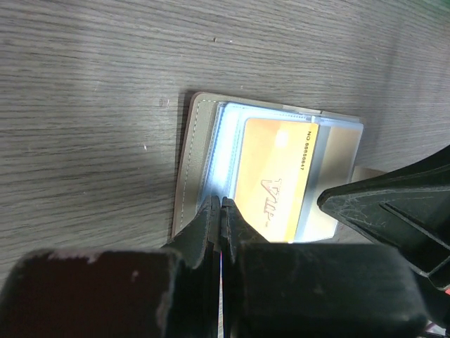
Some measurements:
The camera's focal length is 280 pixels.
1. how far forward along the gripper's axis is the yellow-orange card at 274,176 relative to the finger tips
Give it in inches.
0.8 inches.
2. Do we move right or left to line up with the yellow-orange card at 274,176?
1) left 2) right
2
